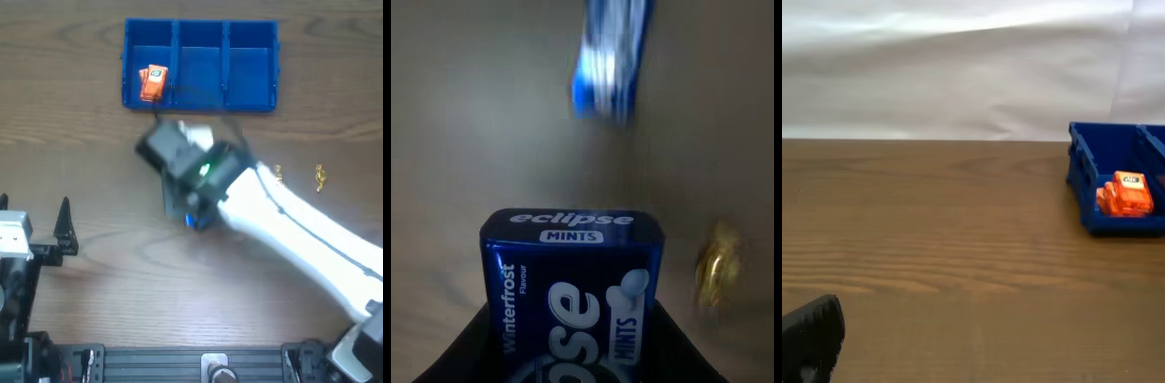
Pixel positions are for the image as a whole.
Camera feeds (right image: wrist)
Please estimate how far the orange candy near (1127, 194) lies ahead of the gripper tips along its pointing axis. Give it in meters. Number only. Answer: 0.288
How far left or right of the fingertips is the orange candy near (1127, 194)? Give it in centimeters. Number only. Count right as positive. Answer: 12.4
